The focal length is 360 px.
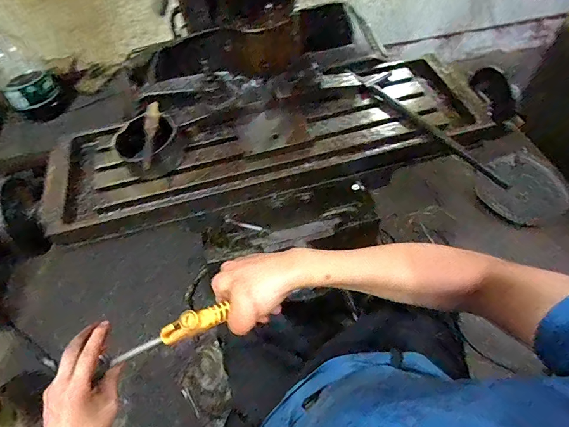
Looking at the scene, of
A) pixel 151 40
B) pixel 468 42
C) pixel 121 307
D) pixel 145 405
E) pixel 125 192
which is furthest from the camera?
pixel 468 42

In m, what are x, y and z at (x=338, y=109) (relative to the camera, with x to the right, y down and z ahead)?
(0.103, -0.199, 0.687)

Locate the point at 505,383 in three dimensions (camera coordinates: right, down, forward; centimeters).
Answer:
(17.5, 13.5, 28.3)

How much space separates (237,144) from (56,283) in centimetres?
125.8

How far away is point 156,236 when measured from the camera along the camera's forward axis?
4.795 feet

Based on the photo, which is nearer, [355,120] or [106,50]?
[355,120]

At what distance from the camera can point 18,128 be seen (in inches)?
55.05

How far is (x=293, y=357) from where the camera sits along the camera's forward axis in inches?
25.43

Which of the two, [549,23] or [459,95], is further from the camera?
[549,23]

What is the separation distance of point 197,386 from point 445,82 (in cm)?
102.3

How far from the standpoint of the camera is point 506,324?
1.117 ft

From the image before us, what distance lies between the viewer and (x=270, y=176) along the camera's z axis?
24.62 inches

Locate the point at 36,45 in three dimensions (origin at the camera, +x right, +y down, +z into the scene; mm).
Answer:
(-1081, -730, 1555)

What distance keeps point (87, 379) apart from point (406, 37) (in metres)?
2.281

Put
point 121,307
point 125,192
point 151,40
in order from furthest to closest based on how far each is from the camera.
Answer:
point 151,40
point 121,307
point 125,192

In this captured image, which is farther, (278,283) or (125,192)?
(125,192)

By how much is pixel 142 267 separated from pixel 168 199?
95.0cm

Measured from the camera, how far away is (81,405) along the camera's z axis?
36.1 centimetres

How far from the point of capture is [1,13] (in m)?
1.448

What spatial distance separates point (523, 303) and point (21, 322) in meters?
1.697

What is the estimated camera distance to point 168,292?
4.803ft

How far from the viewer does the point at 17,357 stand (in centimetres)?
136.8

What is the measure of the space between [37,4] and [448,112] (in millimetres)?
1659
